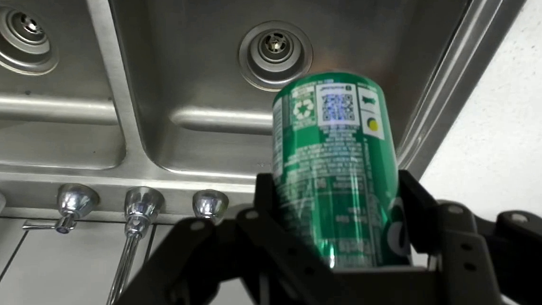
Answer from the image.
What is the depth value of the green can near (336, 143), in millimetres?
I'd estimate 139 mm.

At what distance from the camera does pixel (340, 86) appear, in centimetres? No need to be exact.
Depth: 15 cm.

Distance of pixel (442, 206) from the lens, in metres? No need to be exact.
It's about 0.12 m away.

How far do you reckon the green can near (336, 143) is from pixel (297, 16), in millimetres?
Roughly 395 mm in a straight line.

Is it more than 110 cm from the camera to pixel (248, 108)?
No

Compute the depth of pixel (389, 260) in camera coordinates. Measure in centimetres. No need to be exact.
Looks like 13 cm.

